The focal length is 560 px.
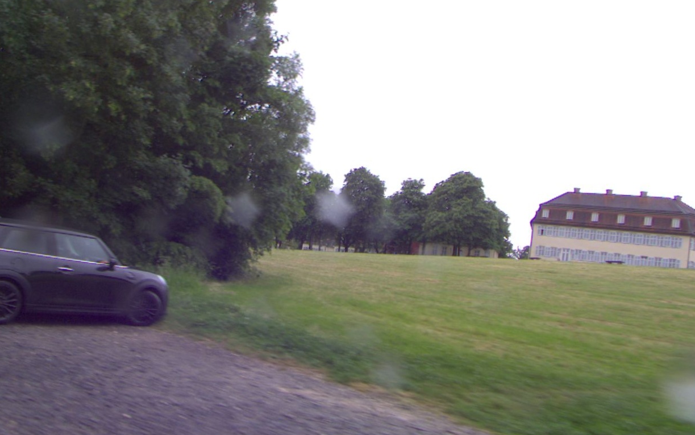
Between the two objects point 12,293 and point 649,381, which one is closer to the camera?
point 12,293

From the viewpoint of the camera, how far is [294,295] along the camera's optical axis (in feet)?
53.9

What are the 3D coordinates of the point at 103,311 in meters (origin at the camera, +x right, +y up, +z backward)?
(-3.87, -1.42, -8.44)

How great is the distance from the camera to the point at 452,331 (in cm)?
1234

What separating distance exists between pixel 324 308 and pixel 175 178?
5.50 m

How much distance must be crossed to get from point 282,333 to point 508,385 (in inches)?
138

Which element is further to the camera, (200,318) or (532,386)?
(200,318)

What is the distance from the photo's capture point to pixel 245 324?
31.1ft

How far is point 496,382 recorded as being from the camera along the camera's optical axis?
7.90 meters

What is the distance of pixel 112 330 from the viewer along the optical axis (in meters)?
8.38

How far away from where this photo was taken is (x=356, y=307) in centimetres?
1486

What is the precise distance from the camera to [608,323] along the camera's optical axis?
16892mm

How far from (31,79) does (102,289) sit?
813cm

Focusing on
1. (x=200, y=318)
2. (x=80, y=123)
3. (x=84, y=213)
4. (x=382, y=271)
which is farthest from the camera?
(x=382, y=271)

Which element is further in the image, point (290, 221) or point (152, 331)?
point (290, 221)

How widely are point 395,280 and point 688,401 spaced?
730 inches

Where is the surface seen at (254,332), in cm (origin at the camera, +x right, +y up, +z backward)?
(-154, -184, -908)

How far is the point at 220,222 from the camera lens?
20.3 metres

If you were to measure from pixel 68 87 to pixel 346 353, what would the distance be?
8849mm

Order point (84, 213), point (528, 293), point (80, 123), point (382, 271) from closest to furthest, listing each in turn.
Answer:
point (84, 213)
point (80, 123)
point (528, 293)
point (382, 271)

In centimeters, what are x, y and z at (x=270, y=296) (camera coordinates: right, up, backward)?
(-207, -202, -1469)

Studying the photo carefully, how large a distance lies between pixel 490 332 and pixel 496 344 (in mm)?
1207

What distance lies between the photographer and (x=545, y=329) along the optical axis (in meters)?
14.3
